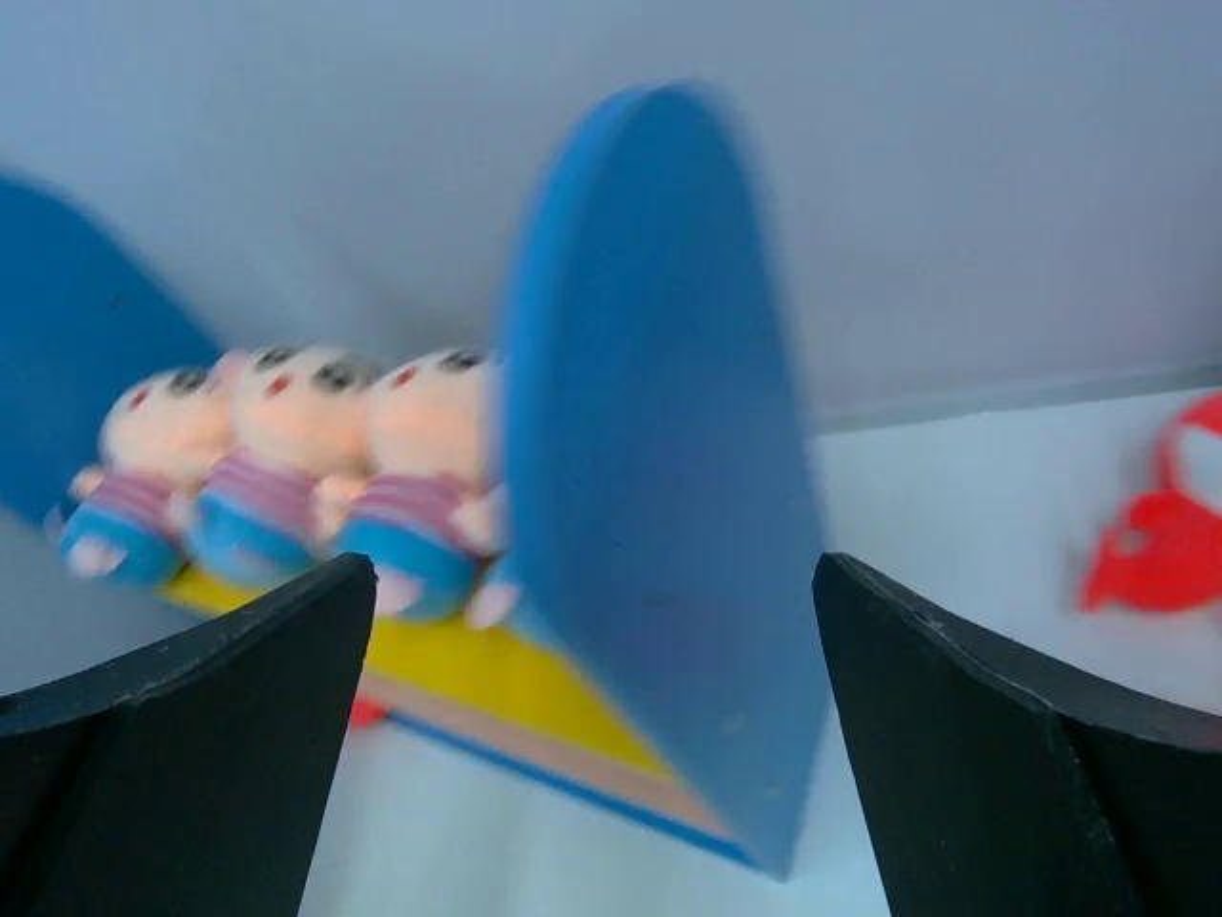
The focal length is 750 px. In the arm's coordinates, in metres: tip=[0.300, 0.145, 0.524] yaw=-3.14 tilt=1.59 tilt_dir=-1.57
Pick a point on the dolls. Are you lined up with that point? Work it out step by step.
Dolls: pixel (287, 488)
Spot straight below the gripper: below the image
Error right in the image ≈ -0.263 m
Error up in the image ≈ 0.215 m
Image right, in the arm's axes = (cos(yaw), sin(yaw)) = (cos(-3.14), sin(-3.14)) = (-1.000, -0.002)
Image up, in the arm's axes = (-sin(yaw), cos(yaw)) = (0.002, -1.000)
Move = error right * image right + error up * image up = -0.263 * (-1.000, -0.002) + 0.215 * (0.002, -1.000) = (0.263, -0.214) m
Target = tip + move = (0.300, 0.145) + (0.263, -0.214) = (0.563, -0.069) m
Length of the move = sqrt(0.263^2 + (-0.214)^2) = 0.339 m
Lined up (within 0.02 m)? 0.339 >= 0.02, so no
